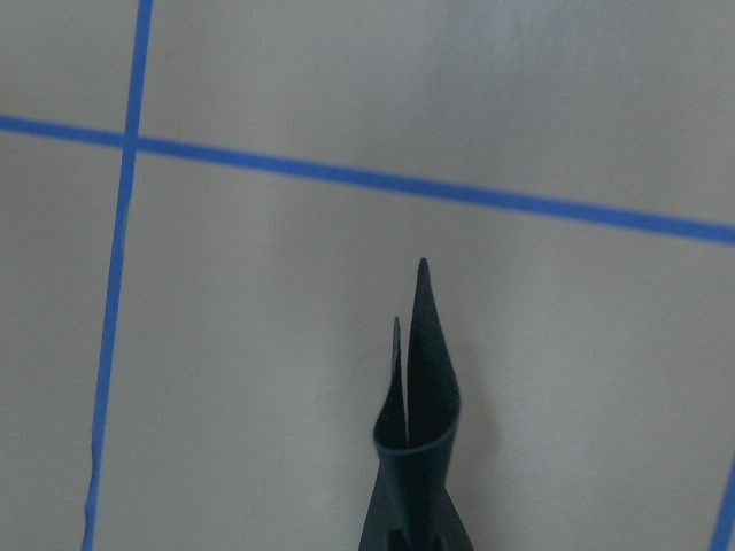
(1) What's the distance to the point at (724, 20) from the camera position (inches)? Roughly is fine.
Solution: Roughly 11 in.
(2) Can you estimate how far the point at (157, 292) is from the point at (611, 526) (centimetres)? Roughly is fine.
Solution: I get 32 cm.
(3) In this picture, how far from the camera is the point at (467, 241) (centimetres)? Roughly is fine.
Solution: Close to 31 cm.
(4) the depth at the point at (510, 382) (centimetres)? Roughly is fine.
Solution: 31 cm from the camera.
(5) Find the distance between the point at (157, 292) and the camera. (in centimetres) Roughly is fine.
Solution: Looks like 35 cm.
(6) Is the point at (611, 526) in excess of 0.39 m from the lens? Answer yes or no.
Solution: no
